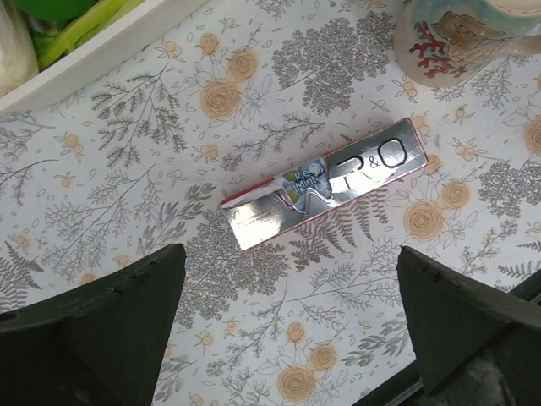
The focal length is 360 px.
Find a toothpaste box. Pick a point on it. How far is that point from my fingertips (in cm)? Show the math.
Where the fingertips would meet: at (287, 252), depth ≈ 14.9 cm
Toothpaste box: at (305, 192), depth ≈ 32.4 cm
Ahead = object depth − fingertip depth = 32.4 − 14.9 = 17.5 cm
Right of the fingertips ≈ 1.3 cm
Down from the fingertips ≈ -3.2 cm
Total distance = √(ahead² + right² + down²) = √(17.5² + 1.3² + (-3.2)²) = 17.8 cm
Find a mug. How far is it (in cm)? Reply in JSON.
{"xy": [454, 33], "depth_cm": 26.2}
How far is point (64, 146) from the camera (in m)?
0.37
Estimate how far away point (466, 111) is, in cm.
36.0
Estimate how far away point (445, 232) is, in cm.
36.9
